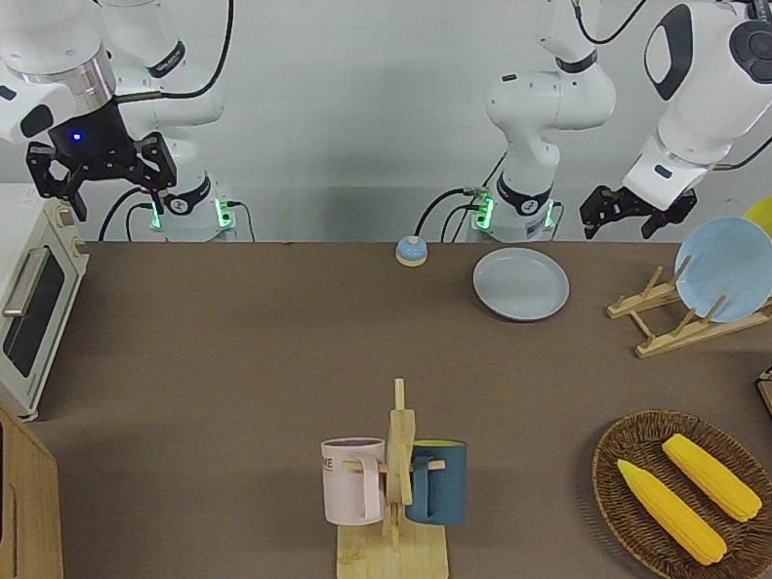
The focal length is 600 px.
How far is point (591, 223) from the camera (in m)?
0.880
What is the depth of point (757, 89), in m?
0.614
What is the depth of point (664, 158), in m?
0.725
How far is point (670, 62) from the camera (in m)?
0.678
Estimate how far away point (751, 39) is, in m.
0.605
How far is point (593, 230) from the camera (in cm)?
89.2
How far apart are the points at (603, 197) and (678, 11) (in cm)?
22.9
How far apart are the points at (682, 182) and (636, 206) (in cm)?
11.5
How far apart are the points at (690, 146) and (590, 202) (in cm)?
16.7
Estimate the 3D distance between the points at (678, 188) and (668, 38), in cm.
16.8
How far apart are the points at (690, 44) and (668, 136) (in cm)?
9.7
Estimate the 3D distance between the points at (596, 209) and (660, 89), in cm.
17.5
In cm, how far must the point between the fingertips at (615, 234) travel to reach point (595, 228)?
5.9
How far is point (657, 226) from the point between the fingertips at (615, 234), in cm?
5.9
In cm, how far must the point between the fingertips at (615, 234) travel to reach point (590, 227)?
6.3
